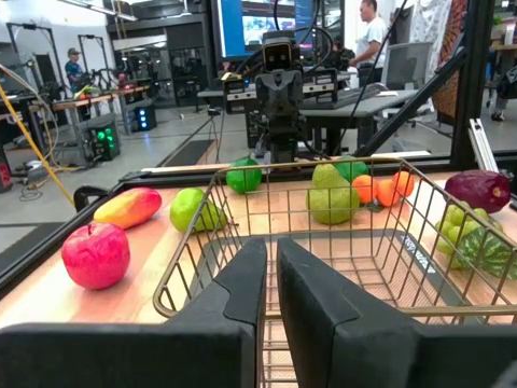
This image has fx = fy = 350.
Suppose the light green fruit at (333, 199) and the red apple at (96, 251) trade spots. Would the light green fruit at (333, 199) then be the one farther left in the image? Yes
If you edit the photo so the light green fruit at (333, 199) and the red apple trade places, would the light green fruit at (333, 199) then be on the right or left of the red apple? Left
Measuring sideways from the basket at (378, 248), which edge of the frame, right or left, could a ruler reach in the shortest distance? Right
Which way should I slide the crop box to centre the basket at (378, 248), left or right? Right
